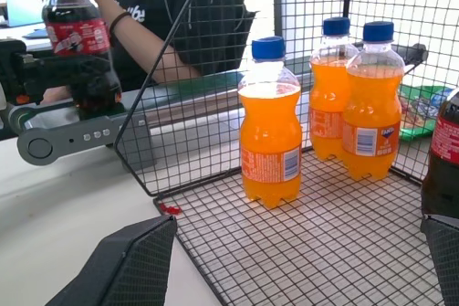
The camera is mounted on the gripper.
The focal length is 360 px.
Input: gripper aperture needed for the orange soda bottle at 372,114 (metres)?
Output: 0.05 m.
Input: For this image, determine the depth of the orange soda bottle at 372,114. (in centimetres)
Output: 37 cm.
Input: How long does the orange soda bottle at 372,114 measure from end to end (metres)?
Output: 0.15 m.
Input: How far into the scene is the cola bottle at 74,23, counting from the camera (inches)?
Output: 15 in.
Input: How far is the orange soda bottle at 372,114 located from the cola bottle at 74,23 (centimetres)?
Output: 34 cm.
